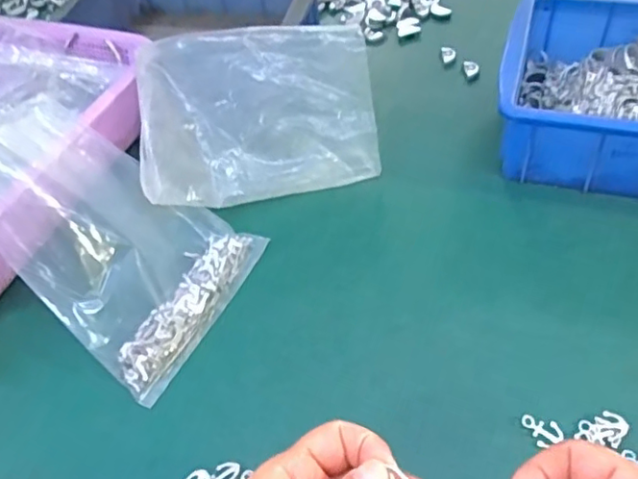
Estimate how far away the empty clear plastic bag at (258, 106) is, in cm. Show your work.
Opposite edges: (140, 116), (375, 116)
Physical span ≈ 18.1 cm
Span in pixels = 375 - 140 = 235 px
Focal length ≈ 600 px
Depth = focal length * physical span / span in pixels = 600 * 18.1 / 235 = 46.2 cm
